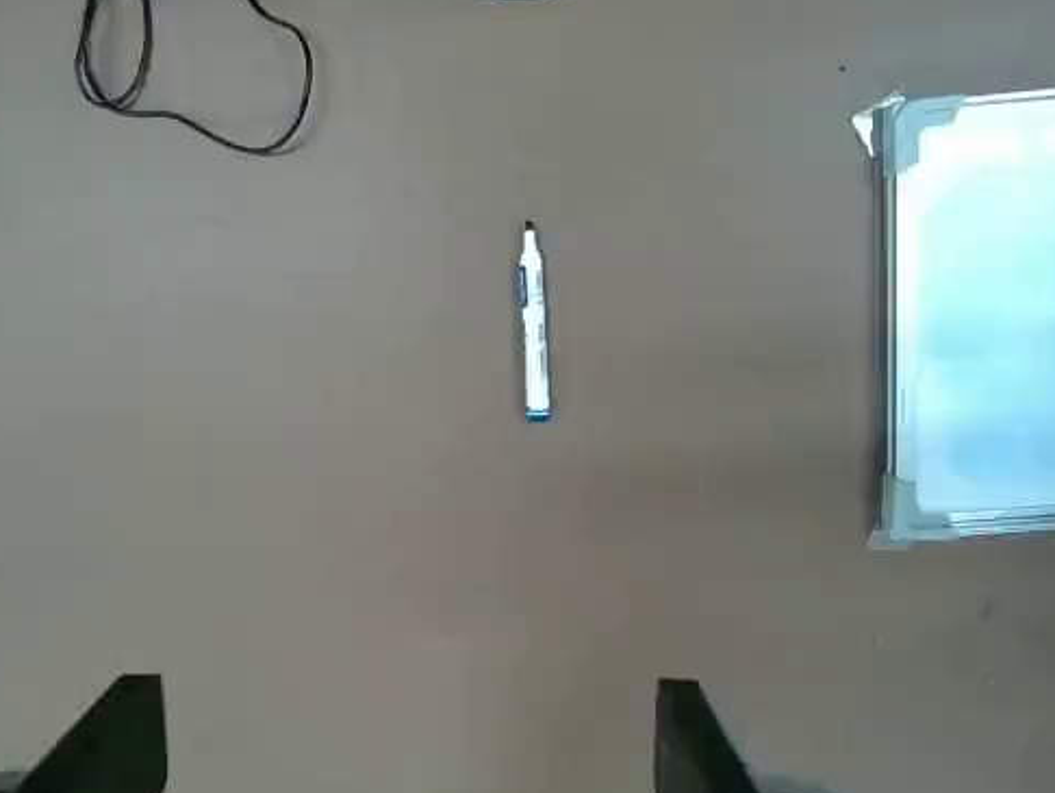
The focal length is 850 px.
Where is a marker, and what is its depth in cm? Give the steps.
Location: (530, 259)
Endpoints: (528, 222), (539, 419)
Size in pixels = sqrt((539 - 528)**2 + (419 - 222)**2) = 197 px
True size ~ 13.5 cm
Distance from the camera = focal length * true size / size in pixels = 850 * 13.5 / 197 = 58.2 cm
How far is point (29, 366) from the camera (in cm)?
61.1
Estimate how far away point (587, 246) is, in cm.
57.6
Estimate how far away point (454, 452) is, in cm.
60.3
